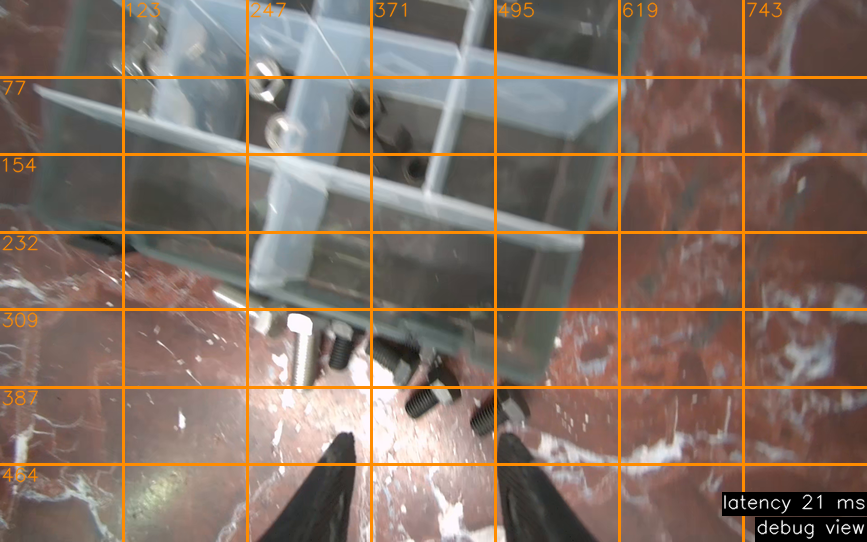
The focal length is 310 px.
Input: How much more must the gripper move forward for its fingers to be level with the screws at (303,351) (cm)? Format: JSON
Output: {"value_cm": 9.1}
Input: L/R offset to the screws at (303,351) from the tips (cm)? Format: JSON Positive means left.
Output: {"left_cm": 7.3}
